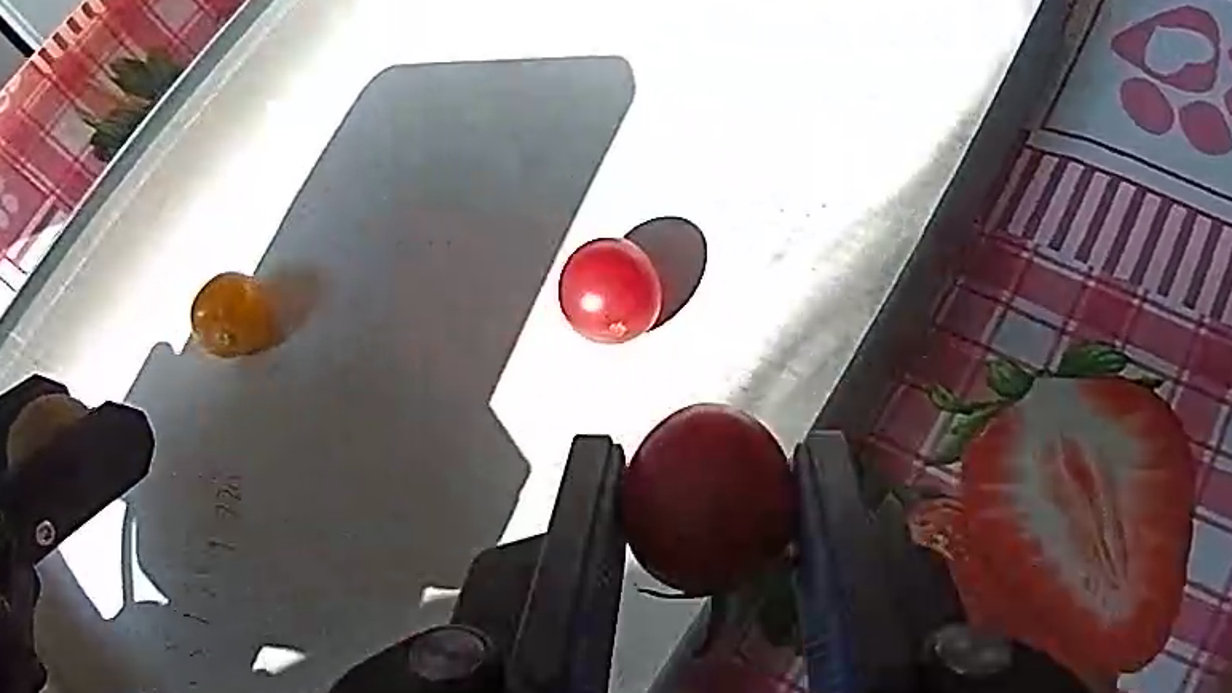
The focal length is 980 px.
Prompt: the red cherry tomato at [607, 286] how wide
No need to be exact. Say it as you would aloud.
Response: two centimetres

